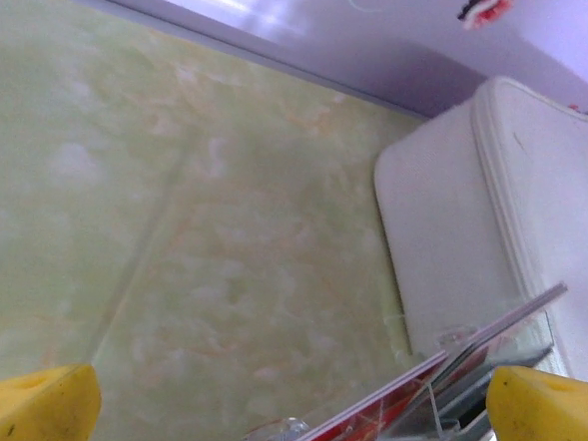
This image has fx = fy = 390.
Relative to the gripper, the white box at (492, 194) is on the right.
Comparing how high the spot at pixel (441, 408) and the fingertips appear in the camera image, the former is lower.
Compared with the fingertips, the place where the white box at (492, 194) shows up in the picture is higher.
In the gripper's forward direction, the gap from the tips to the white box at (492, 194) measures 136 mm.
